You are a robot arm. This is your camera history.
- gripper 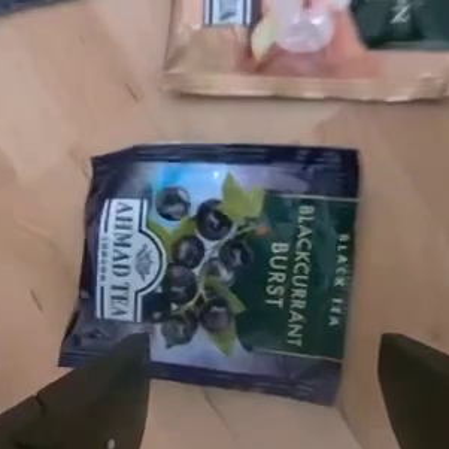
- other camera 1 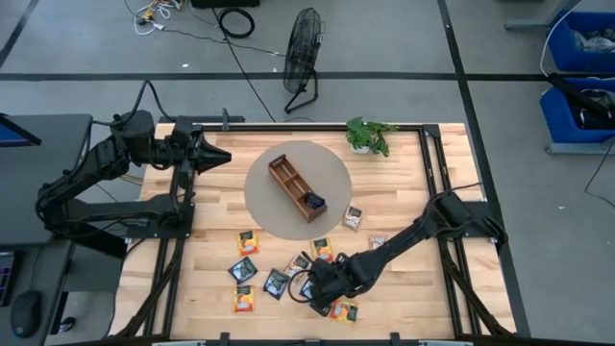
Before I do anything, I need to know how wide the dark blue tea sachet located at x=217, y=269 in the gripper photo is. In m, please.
0.07 meters
